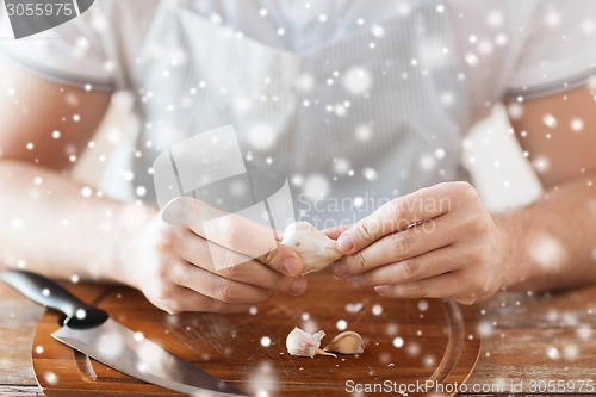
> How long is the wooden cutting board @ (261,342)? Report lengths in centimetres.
29.0 centimetres
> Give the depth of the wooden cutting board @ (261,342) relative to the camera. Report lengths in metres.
0.671 metres
